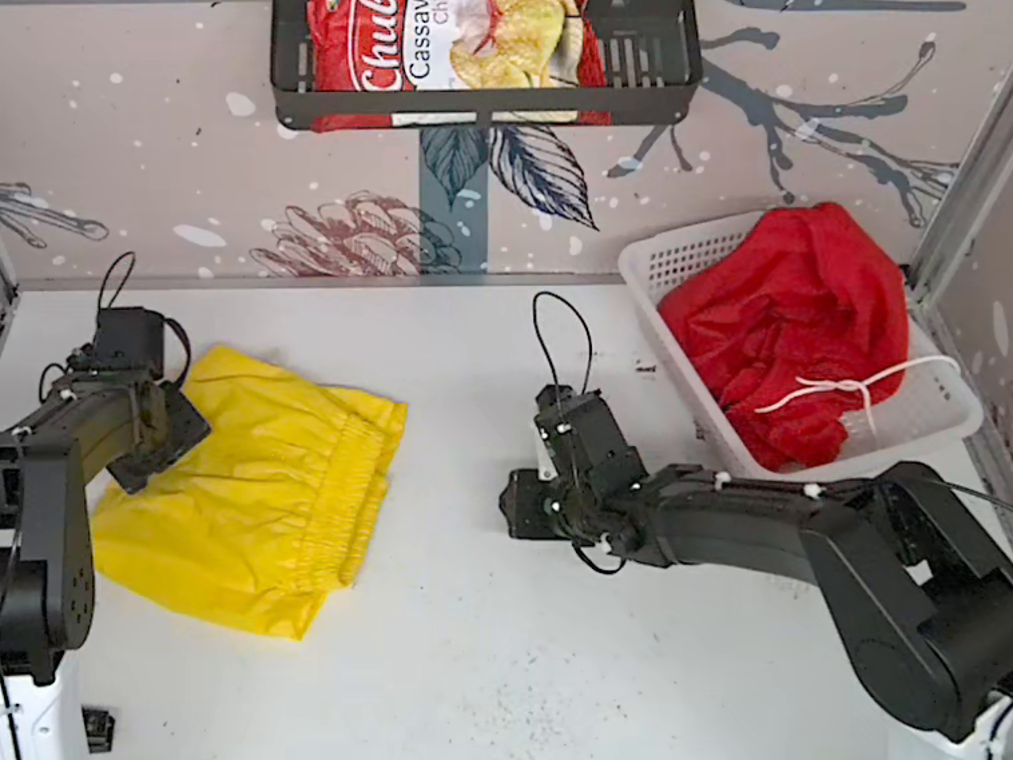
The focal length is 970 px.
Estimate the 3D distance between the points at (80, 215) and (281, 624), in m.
0.603
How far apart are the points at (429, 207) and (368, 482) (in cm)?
39.1
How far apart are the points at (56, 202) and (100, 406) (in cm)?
57.4
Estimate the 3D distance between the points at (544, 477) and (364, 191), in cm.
46.5
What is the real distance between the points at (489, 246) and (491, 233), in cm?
2.1
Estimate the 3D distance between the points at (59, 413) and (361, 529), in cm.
38.9
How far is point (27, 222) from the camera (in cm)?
123.4
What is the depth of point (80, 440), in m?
0.647
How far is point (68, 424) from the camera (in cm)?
65.6
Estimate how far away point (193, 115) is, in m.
1.120
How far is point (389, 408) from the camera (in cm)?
107.1
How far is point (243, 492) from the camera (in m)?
0.991
